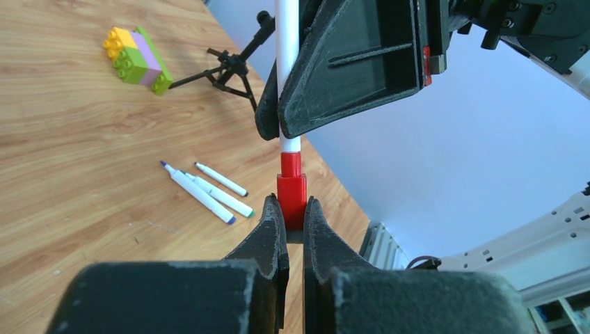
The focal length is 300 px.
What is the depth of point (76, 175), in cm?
27.4
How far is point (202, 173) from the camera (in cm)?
39.3
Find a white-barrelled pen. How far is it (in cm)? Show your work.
Position in the image: (205, 170)
Endpoints: (195, 163), (247, 194)
Span in pixels = √((247 - 195)² + (194 - 163)²) = 61 px
Real span ≈ 8.3 cm
Distance from the camera = focal length · real span / span in pixels = 300 · 8.3 / 61 = 40.8 cm
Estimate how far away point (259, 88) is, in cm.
66.9
